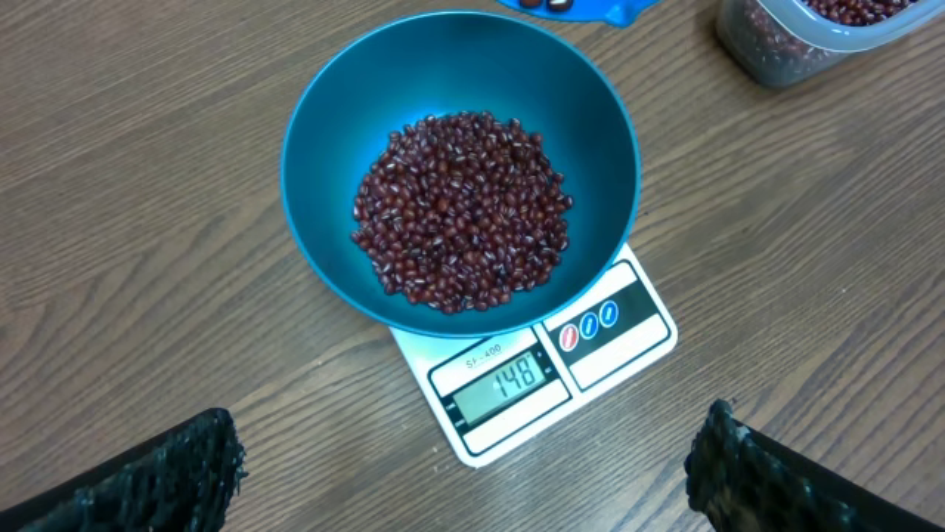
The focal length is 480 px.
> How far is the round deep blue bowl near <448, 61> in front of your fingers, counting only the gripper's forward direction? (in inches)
Counting only the direction the gripper points, the round deep blue bowl near <448, 61> is ahead of the jaw tips by 8.8 inches.
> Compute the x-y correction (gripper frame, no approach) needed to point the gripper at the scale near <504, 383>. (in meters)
The in-plane displacement from the gripper axis to the scale near <504, 383> amounts to 0.018 meters right and 0.112 meters down.
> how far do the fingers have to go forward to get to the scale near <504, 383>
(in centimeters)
The scale near <504, 383> lies ahead of the gripper tips, along the gripper axis, by 15.1 centimeters.
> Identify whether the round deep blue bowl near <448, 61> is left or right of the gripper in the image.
Relative to the gripper, the round deep blue bowl near <448, 61> is on the left.
